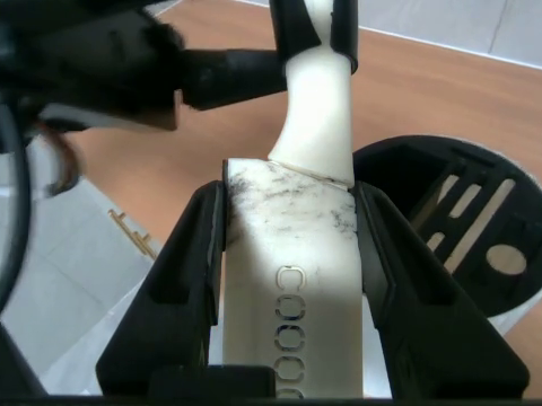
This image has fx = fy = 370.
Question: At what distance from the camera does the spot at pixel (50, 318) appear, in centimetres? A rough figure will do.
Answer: Approx. 113 centimetres.

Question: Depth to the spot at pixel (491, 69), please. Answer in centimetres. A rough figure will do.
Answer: Approx. 66 centimetres.

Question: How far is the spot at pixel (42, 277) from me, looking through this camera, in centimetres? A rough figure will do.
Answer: Approx. 106 centimetres.

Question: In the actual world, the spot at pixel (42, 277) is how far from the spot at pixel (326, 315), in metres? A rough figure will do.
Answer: Approx. 1.18 metres.

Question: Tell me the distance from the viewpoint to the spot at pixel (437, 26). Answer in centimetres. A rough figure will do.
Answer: Approx. 69 centimetres.

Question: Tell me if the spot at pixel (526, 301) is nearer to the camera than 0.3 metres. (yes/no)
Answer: Yes.

